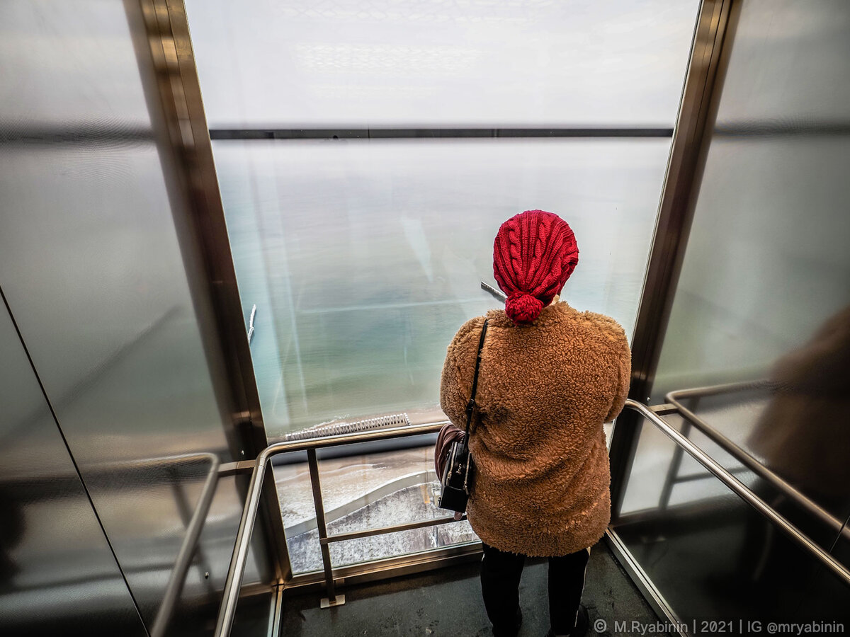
Of the red knit hat and the railing post at x=322, y=534, the one in front from the camera's view is the red knit hat.
Of the point at x=624, y=239 and the black crossbody bag, the one in front from the camera's view is the black crossbody bag.
Of the beige fleece coat at x=539, y=426 and the point at x=400, y=125, the one in front from the camera's view is the beige fleece coat at x=539, y=426.
The estimated depth of the point at x=405, y=47 from the camera is 5 feet.
The photo places the point at x=421, y=23 at a depth of 5 feet.
A straight line from the red knit hat at x=533, y=262 to the black crossbody bag at x=460, y=456 would be 2 feet long.
A straight line from the railing post at x=322, y=534 to the beige fleece coat at x=539, y=426 would be 4 feet long.
